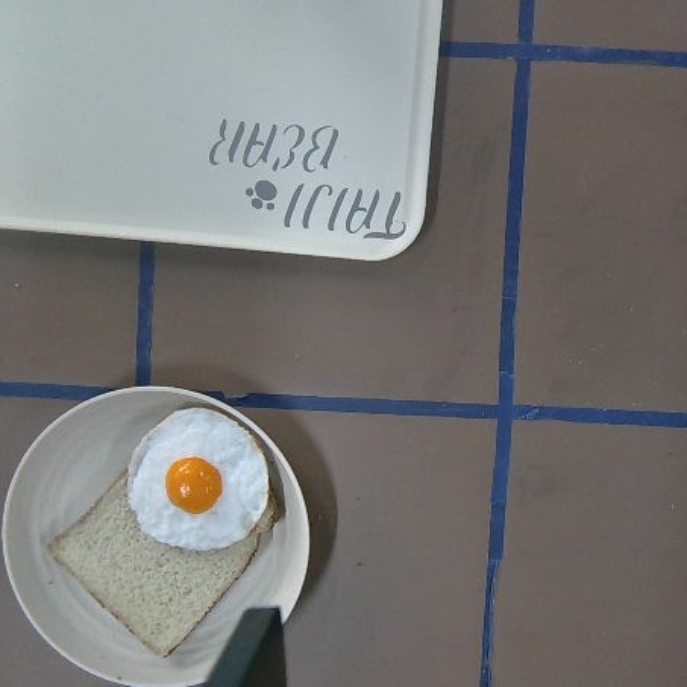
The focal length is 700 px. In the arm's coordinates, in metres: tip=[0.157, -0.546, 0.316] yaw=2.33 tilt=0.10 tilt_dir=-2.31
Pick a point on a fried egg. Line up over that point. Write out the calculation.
Fried egg: pixel (197, 469)
Going straight down, the gripper lands at: (465, 452)
Gap right in the picture: about -0.171 m
Gap up in the picture: about -0.003 m
Picture right, in the arm's axes = (cos(yaw), sin(yaw)) = (cos(2.33), sin(2.33)) = (-0.688, 0.725)
Picture up, in the arm's axes = (-sin(yaw), cos(yaw)) = (-0.725, -0.688)
Move = gap right * picture right + gap up * picture up = -0.171 * (-0.688, 0.725) + (-0.003) * (-0.725, -0.688) = (0.120, -0.122) m
Goal = tip + move = (0.157, -0.546) + (0.120, -0.122) = (0.277, -0.668) m
Length of the move = sqrt(0.120^2 + (-0.122)^2) = 0.171 m
Lined up to begin with (within 0.02 m)? 0.171 >= 0.02, so no
